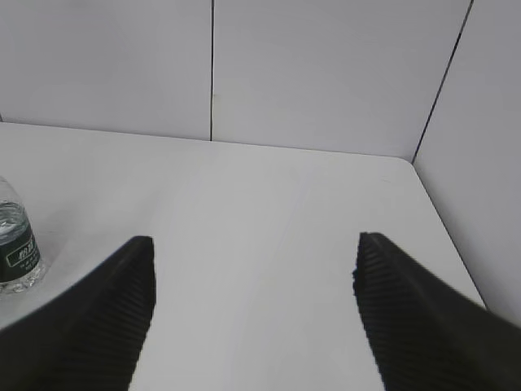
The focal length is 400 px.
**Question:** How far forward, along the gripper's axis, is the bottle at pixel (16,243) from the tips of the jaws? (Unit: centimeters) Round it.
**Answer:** 26 centimeters

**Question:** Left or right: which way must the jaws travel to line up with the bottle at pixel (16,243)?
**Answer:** left

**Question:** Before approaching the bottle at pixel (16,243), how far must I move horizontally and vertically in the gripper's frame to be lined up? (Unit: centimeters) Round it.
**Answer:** 25 centimeters left, then 16 centimeters down

